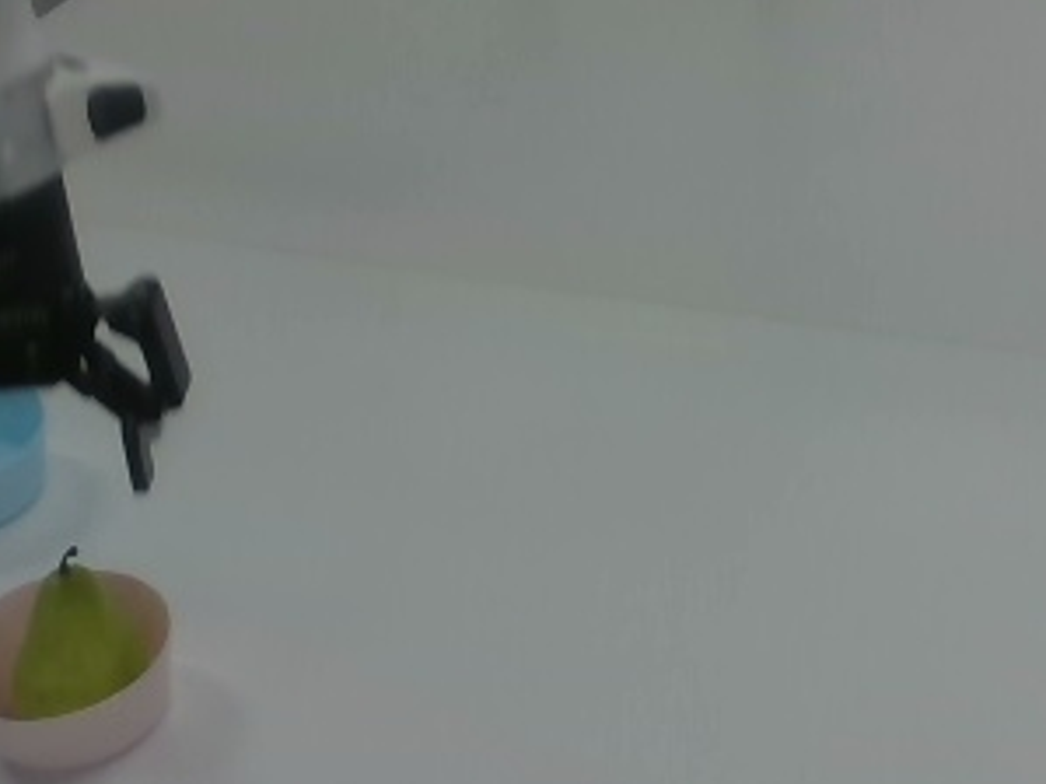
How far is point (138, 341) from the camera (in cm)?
98.3
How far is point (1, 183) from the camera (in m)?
0.92
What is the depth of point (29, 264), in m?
0.95
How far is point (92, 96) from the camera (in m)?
0.95
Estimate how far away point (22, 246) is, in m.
0.94
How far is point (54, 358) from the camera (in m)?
0.98
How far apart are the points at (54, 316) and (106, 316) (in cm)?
2.4
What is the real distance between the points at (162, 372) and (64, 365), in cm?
4.5
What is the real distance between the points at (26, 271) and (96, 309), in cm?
4.7
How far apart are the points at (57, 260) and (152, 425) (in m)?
0.10
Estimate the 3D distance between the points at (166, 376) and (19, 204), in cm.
10.7
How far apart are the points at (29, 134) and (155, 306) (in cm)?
11.0
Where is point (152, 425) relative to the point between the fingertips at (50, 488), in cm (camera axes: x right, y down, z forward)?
5.2, -3.1, -1.7
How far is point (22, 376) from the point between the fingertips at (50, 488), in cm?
7.0
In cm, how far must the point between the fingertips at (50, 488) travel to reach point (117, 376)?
7.0
